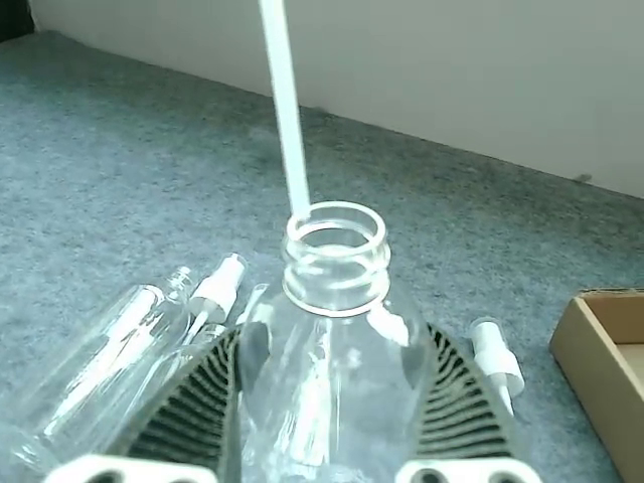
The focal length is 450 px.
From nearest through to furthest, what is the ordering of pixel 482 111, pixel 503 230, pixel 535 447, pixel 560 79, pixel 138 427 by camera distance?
pixel 138 427 → pixel 535 447 → pixel 503 230 → pixel 560 79 → pixel 482 111

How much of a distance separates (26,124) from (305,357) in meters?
0.462

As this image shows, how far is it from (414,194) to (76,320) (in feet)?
0.860

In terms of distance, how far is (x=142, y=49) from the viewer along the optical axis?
584 millimetres

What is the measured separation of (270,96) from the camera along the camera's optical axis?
1.737 feet

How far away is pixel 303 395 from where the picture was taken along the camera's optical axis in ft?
0.333

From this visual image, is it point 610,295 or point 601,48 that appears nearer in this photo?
point 610,295

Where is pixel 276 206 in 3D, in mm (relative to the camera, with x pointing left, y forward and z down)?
(46, 357, -28)

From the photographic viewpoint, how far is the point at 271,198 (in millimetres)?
366

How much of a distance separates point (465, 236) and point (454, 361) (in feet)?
0.815

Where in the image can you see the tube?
(284,111)

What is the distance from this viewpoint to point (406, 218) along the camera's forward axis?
0.357 meters

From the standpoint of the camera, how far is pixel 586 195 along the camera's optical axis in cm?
40.1

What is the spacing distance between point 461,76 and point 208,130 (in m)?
0.248

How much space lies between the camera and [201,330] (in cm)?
25.0

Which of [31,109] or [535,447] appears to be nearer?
[535,447]

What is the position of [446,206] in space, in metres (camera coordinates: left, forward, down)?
(-0.092, 0.374, -0.029)

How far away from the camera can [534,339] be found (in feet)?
0.885
